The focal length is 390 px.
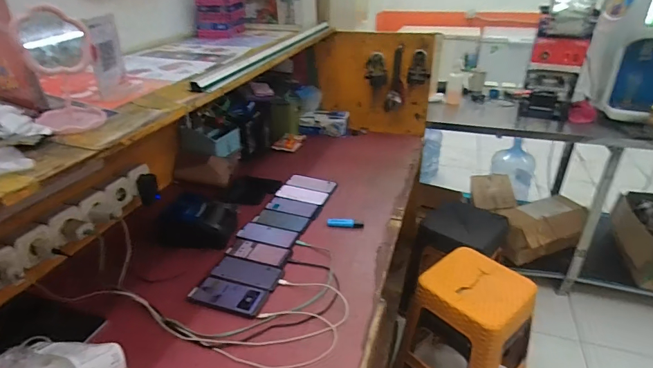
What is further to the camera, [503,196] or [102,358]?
[503,196]

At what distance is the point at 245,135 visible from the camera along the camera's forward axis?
5.052ft

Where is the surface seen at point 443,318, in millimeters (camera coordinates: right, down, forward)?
(362, 415, 1204)

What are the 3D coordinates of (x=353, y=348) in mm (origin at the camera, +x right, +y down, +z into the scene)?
(52, 321, 761)

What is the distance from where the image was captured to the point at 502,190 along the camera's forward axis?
7.314ft

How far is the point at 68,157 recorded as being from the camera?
22.84 inches

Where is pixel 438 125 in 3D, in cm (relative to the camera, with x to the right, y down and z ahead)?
(62.6, -32.6, 217.4)

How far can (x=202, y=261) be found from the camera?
38.83 inches

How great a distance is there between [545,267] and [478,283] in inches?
37.08

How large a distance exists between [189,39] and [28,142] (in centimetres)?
99.0

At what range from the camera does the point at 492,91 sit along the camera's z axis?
7.255 ft

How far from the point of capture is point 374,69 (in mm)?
1650

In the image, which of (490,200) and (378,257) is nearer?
(378,257)

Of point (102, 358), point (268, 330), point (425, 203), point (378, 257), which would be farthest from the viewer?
point (425, 203)

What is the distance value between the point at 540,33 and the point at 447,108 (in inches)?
21.00

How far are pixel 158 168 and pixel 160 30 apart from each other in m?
0.460

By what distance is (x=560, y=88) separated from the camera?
5.997 ft

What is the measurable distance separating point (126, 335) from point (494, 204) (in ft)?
6.144

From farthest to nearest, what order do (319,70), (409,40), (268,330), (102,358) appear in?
(319,70) > (409,40) > (268,330) > (102,358)

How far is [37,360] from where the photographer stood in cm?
61.1

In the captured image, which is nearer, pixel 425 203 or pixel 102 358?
pixel 102 358

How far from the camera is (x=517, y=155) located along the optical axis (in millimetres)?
2659

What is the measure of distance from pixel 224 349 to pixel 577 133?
179.9cm
